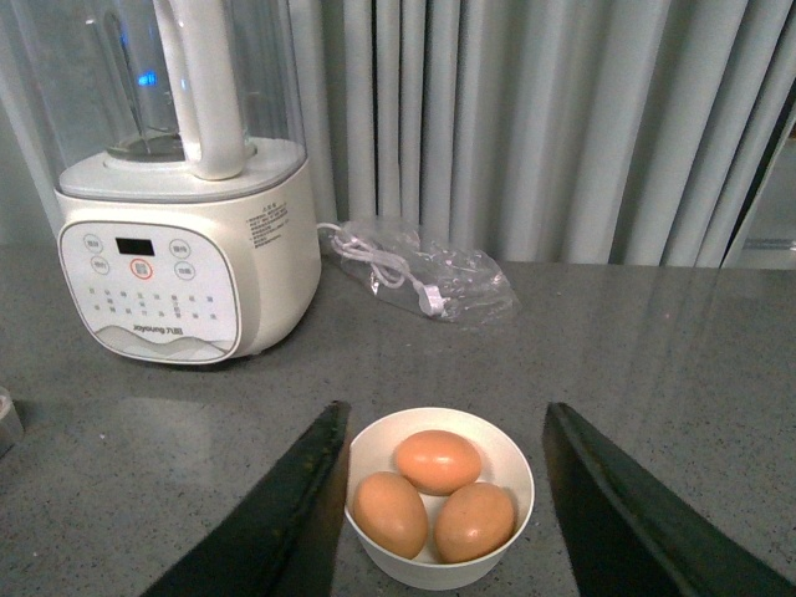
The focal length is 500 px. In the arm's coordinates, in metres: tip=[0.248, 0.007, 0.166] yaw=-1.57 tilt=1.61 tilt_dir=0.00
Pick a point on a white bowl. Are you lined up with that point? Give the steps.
White bowl: pixel (506, 469)
Where the gripper would land if lowered straight down: below the image
Error right in the image ≈ 0.057 m
Error up in the image ≈ 0.157 m
Image right, in the arm's axes = (cos(yaw), sin(yaw)) = (cos(-1.57), sin(-1.57)) = (0.001, -1.000)
Image up, in the arm's axes = (-sin(yaw), cos(yaw)) = (1.000, 0.001)
Move = error right × image right + error up × image up = 0.057 × (0.001, -1.000) + 0.157 × (1.000, 0.001) = (0.157, -0.057) m
Goal = tip + move = (0.248, 0.007) + (0.157, -0.057) = (0.405, -0.050) m
Length of the move = √(0.157² + (-0.057)²) = 0.167 m
Lined up (within 0.02 m)? 0.167 ≥ 0.02, so no
